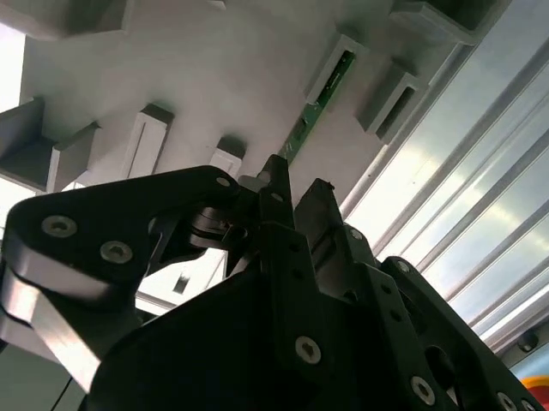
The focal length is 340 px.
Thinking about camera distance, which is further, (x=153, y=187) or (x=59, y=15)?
(x=153, y=187)

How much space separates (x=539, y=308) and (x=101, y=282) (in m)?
0.339

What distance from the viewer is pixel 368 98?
0.623 ft

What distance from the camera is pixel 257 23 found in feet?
0.569

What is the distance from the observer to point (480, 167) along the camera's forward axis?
0.710 ft

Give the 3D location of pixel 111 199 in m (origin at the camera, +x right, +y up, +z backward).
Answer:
(-0.041, 0.001, -0.085)

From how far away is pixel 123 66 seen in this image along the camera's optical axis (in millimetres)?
187

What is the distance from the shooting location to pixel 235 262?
0.371 ft

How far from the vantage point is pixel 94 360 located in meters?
0.061

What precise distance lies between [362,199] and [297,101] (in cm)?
8.4

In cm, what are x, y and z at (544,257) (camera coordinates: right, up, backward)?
(20.3, -4.1, -25.1)

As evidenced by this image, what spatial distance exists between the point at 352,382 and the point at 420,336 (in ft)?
0.140

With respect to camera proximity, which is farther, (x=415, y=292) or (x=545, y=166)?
(x=545, y=166)

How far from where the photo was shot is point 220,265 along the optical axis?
0.273 metres

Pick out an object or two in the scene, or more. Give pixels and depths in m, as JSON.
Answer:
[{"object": "ram", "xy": [319, 90], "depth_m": 0.171}]

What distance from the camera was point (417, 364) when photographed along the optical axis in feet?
0.238

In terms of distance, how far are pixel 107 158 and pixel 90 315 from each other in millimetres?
173

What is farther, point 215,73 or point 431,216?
point 431,216
